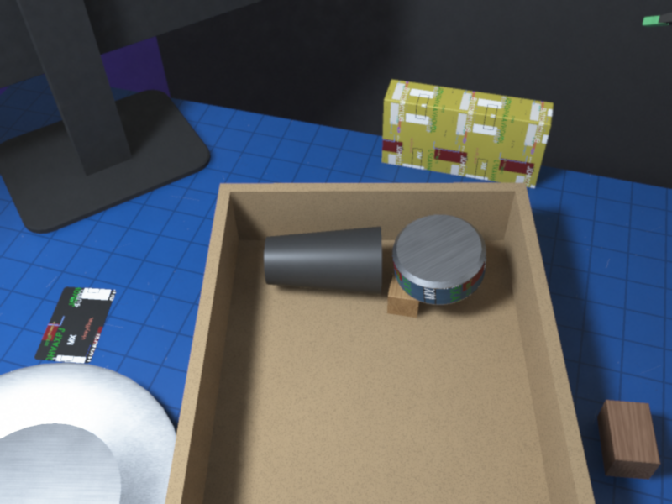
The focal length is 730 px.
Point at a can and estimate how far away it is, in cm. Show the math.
Location: (439, 259)
Edges: (393, 259), (485, 259)
Size in pixels = 485 − 393 = 92 px
Real size ≈ 8.2 cm
Distance = focal length × real size / size in pixels = 730 × 8.2 / 92 = 65.1 cm
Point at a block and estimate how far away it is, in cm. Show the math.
Location: (627, 439)
Edges: (623, 402), (633, 477)
Size in pixels = √((633 − 623)² + (477 − 402)²) = 76 px
Real size ≈ 6.0 cm
Distance = focal length × real size / size in pixels = 730 × 6.0 / 76 = 57.6 cm
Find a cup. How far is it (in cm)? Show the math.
Location: (327, 260)
Edges: (264, 260), (381, 260)
Size in pixels = 381 − 264 = 117 px
Real size ≈ 11.0 cm
Distance = focal length × real size / size in pixels = 730 × 11.0 / 117 = 68.6 cm
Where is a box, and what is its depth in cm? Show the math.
Location: (464, 132)
Edges: (383, 121), (544, 145)
Size in pixels = √((544 − 383)² + (145 − 121)²) = 163 px
Real size ≈ 17.3 cm
Distance = focal length × real size / size in pixels = 730 × 17.3 / 163 = 77.5 cm
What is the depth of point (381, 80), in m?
1.242
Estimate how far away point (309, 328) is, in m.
0.691
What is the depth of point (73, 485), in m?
0.594
